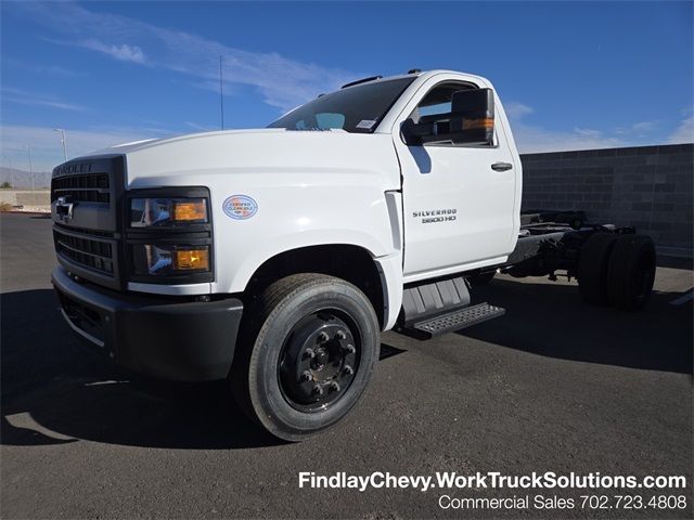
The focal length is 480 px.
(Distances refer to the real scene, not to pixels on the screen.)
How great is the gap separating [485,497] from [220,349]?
4.95ft

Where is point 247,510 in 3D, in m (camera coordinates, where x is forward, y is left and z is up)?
(2.24, 0.46, -1.17)

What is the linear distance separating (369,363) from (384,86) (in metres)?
2.15

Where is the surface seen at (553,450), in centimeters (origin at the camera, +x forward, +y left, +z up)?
(276, -119, -110)

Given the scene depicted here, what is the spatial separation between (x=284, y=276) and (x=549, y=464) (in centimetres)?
183

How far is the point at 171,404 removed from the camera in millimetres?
3242

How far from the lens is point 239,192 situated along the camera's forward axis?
2424 mm

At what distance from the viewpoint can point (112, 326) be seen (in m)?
2.40

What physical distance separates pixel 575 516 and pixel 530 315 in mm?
3666

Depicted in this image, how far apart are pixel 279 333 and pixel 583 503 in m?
1.74

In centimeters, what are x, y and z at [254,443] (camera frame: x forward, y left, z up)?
(279, 54, -107)

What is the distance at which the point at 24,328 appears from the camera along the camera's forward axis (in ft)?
15.9

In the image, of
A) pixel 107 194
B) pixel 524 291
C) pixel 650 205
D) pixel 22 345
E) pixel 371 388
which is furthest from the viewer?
pixel 650 205

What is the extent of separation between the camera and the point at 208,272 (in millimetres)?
2385

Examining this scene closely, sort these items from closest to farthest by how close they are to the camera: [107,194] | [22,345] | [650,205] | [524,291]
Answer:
[107,194], [22,345], [524,291], [650,205]

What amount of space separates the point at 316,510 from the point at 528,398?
187 cm

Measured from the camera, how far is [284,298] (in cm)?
258

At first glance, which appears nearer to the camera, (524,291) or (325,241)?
(325,241)

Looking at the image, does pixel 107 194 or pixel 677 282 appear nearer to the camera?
pixel 107 194

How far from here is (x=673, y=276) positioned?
845 cm

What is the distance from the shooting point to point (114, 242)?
2459 mm

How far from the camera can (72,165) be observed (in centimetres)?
292

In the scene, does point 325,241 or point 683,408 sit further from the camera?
point 683,408
